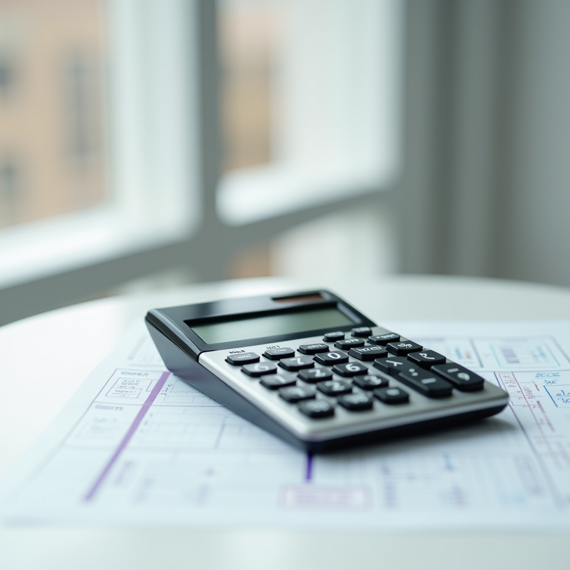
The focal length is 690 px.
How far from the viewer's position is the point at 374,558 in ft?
0.92

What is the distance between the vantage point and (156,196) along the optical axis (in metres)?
1.28

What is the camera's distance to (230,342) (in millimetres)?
460

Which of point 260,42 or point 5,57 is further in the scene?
point 260,42

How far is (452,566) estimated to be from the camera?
0.28 m

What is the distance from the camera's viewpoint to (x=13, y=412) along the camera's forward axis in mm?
429

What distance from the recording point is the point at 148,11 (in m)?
1.21

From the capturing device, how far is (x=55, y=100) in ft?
4.03

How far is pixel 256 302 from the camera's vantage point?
0.54m

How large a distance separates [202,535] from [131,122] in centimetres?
105

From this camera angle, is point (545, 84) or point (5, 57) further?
point (545, 84)

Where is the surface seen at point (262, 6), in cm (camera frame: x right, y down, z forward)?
(-5, -67, 166)

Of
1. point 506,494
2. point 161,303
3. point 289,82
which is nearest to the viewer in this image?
point 506,494

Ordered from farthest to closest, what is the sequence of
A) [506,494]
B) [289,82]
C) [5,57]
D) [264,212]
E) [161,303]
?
[289,82] > [264,212] > [5,57] > [161,303] > [506,494]

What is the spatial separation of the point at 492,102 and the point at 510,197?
287 millimetres

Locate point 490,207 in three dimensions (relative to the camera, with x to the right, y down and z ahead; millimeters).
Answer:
(633, -239, 2131)

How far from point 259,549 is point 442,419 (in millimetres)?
129

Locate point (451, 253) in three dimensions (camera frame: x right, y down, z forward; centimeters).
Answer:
(52, -10, 217)

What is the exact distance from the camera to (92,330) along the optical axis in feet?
1.98

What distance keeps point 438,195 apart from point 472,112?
0.26 m

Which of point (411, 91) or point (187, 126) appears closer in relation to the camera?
point (187, 126)

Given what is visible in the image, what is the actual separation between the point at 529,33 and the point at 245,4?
86 cm

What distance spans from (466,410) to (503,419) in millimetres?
38
